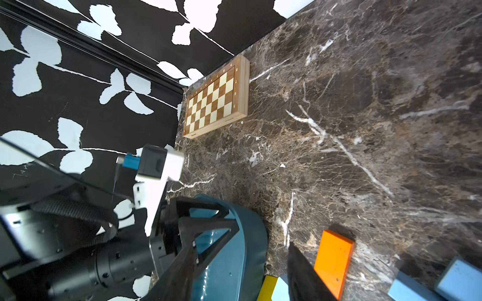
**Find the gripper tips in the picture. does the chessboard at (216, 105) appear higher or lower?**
Higher.

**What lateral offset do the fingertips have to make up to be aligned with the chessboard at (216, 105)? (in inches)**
Left 2.1in.

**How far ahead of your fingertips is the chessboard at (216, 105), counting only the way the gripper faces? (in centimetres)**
32.6cm.

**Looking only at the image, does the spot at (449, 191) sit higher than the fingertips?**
Yes.

